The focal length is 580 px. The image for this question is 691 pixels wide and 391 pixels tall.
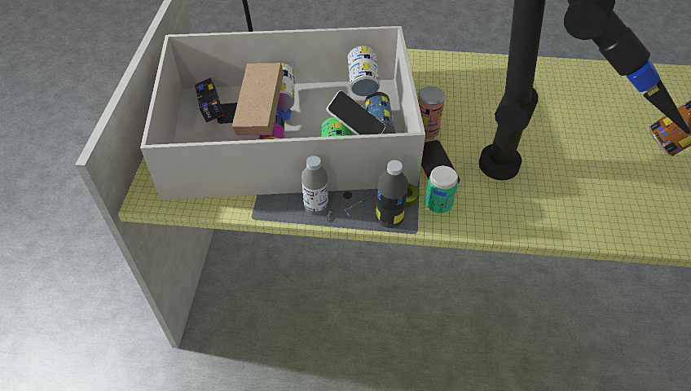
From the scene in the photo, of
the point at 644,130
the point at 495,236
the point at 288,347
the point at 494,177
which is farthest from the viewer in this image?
the point at 288,347

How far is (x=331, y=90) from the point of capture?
1573 millimetres

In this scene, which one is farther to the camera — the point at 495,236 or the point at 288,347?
the point at 288,347

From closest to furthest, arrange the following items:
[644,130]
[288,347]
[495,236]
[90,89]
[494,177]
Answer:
1. [495,236]
2. [494,177]
3. [644,130]
4. [288,347]
5. [90,89]

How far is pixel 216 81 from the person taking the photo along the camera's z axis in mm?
1569

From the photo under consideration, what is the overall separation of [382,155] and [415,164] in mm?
85

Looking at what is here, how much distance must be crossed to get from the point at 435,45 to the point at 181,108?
1669 mm

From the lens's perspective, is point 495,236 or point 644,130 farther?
point 644,130

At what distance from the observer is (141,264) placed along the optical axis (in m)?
1.488

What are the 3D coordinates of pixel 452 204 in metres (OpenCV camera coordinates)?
(0.242, 0.019, 1.302)

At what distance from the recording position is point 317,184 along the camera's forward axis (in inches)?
48.13

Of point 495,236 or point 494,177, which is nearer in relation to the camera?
point 495,236

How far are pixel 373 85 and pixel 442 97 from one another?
175mm

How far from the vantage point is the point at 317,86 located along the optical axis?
62.37 inches

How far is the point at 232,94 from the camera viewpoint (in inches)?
61.58

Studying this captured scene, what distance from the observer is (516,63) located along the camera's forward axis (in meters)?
1.146

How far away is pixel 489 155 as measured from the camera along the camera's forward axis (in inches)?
54.10

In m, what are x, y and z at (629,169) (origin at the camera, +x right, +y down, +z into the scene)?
(0.688, -0.064, 1.395)

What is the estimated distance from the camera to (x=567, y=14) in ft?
3.336

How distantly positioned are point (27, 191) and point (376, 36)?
5.141 ft

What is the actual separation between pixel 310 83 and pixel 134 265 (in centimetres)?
66.8

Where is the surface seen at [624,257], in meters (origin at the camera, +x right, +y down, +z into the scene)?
(0.603, 0.133, 1.244)

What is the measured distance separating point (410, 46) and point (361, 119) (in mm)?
1611
